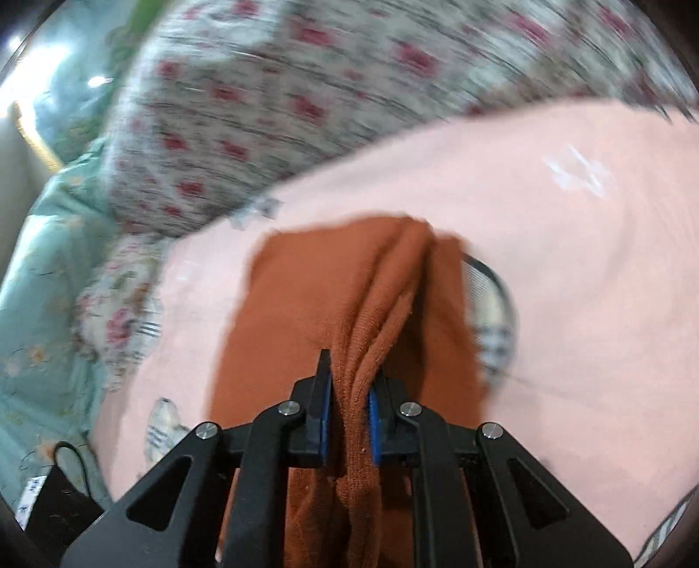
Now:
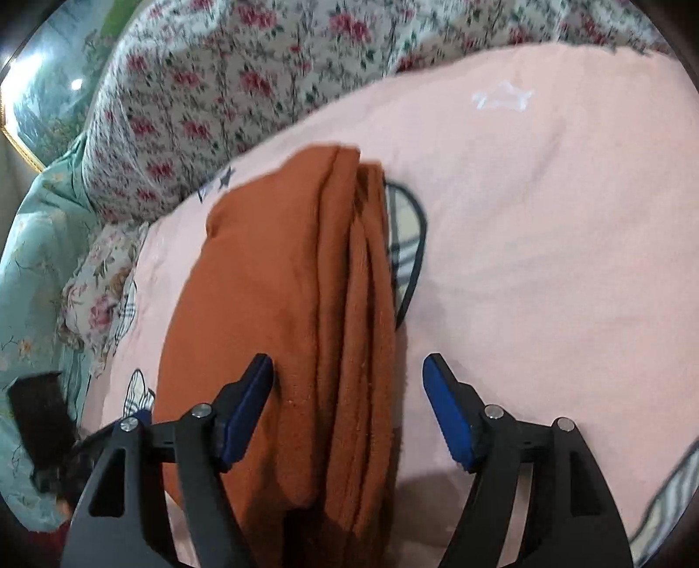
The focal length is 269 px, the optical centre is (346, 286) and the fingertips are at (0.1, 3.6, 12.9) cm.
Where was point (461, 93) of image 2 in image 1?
[531, 155]
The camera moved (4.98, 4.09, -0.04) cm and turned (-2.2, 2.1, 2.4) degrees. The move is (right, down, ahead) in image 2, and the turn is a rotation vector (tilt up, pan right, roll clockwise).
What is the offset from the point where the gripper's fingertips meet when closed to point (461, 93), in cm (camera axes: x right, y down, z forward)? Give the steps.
Same point in image 1: (531, 155)
Lens distortion: too large to triangulate
Estimated depth ≈ 17.0 cm
Right of the camera ≈ 9.8 cm
Down from the camera ≈ -16.5 cm
From the fingertips = (right, down, depth) - fingertips = (9.8, -16.5, 17.0) - (0.1, 3.6, 12.9) = (9.7, -20.1, 4.1) cm
Between the fingers? no
